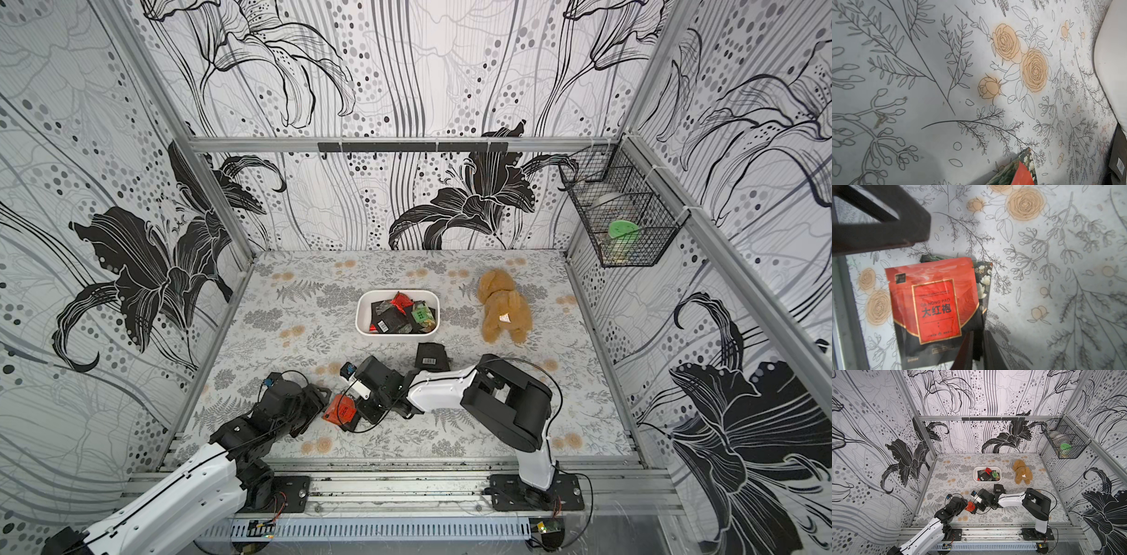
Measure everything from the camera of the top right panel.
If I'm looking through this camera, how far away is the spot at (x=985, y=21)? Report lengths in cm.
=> 12.7 cm or so.
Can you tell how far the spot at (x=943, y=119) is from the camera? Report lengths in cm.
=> The camera is 10.9 cm from the spot at (x=943, y=119).
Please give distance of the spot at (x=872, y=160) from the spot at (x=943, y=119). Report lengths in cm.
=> About 4.2 cm.
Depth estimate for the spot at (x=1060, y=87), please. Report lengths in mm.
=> Estimated at 172 mm.
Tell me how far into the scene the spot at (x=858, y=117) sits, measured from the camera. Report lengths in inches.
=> 3.5 in from the camera.
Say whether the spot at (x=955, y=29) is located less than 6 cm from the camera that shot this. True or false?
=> False.
